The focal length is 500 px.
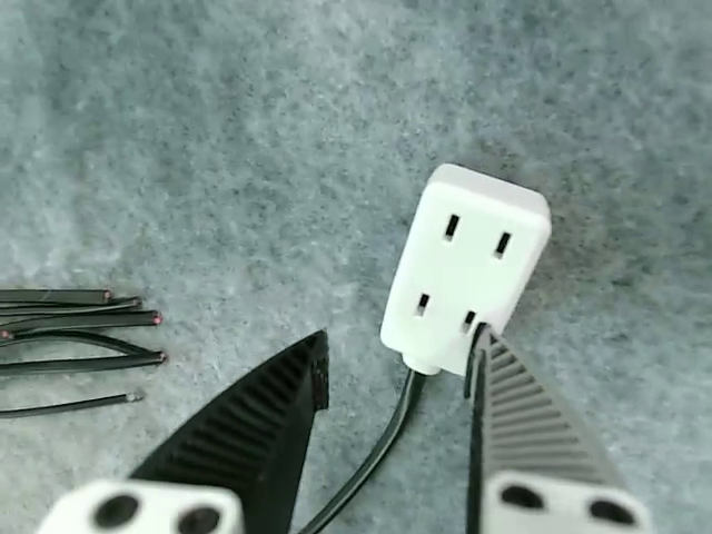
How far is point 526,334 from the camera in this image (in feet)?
0.411

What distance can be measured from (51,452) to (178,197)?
0.400ft

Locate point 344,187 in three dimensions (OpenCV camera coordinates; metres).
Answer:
(-0.003, -0.020, 0.122)

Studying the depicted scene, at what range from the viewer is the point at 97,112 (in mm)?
131

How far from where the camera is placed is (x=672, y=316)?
115mm

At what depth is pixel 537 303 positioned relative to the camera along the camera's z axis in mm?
122

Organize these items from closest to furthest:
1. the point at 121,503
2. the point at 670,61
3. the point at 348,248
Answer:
1. the point at 121,503
2. the point at 670,61
3. the point at 348,248

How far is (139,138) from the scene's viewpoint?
0.130 m

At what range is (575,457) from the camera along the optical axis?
0.082m

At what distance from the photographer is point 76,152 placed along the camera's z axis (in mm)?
136

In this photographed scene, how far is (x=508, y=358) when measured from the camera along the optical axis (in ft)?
0.353

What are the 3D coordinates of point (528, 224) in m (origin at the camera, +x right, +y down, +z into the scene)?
(0.035, -0.009, 0.101)

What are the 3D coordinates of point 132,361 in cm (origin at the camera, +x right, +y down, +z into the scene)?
(-7.0, 2.9, 15.9)

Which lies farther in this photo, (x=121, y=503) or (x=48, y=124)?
(x=48, y=124)

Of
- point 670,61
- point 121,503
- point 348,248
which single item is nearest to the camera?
point 121,503

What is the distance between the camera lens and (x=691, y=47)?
0.096m

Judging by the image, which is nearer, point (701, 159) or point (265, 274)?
point (701, 159)

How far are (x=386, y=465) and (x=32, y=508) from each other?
0.156m

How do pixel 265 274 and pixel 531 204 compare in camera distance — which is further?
pixel 265 274

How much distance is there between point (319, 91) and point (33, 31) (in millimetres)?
76

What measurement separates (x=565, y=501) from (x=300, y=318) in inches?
3.28

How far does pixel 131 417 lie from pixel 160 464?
10.0cm

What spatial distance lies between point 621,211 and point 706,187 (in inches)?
0.65
